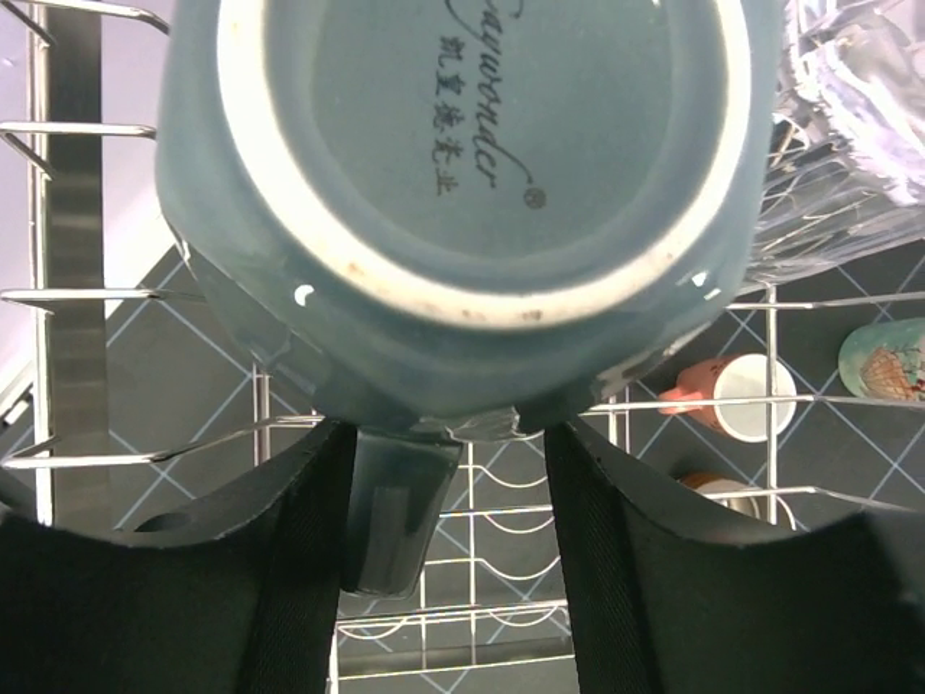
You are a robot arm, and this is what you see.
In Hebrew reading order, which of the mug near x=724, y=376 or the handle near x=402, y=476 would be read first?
The mug
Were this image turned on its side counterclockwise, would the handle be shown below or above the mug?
Below
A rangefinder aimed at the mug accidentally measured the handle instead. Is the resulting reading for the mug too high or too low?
Too low
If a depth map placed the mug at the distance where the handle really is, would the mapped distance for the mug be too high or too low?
Too low
